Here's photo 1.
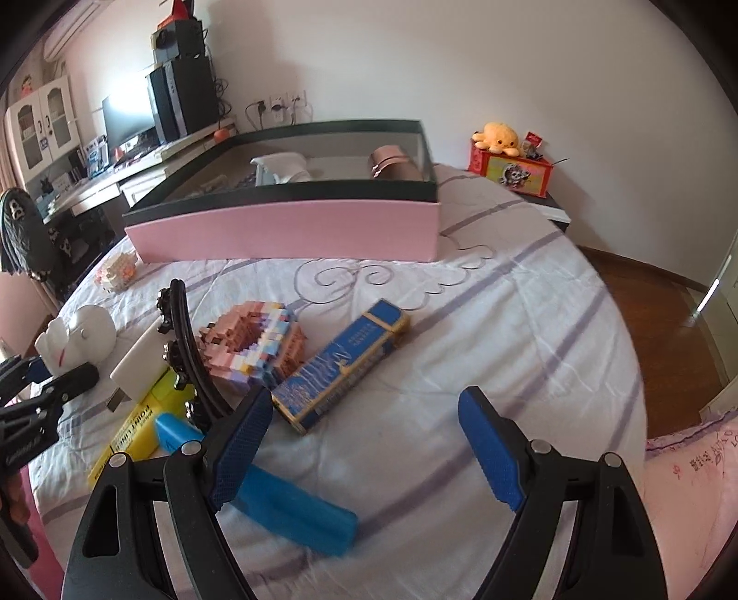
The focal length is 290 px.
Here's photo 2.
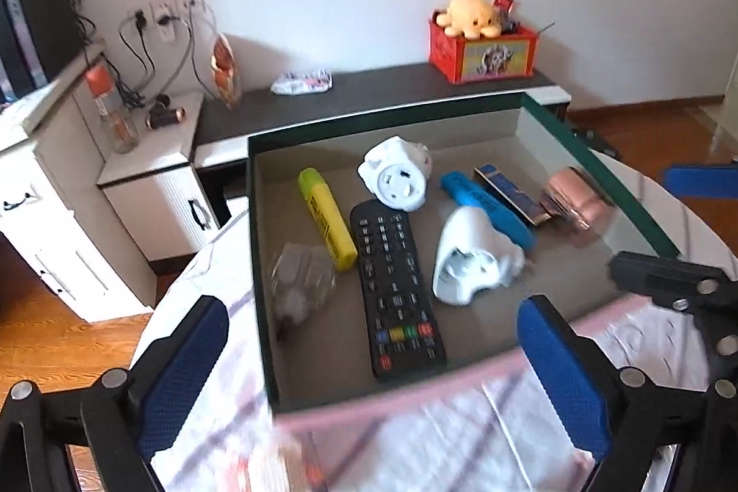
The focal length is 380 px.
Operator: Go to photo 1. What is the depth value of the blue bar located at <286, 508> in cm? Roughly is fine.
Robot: roughly 8 cm
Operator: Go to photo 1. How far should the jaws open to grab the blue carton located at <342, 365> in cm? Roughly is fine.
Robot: roughly 2 cm
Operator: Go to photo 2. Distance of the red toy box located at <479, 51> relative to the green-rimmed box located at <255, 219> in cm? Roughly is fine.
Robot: roughly 104 cm
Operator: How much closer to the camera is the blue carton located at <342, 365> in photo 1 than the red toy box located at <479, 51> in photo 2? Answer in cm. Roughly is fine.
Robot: 96 cm
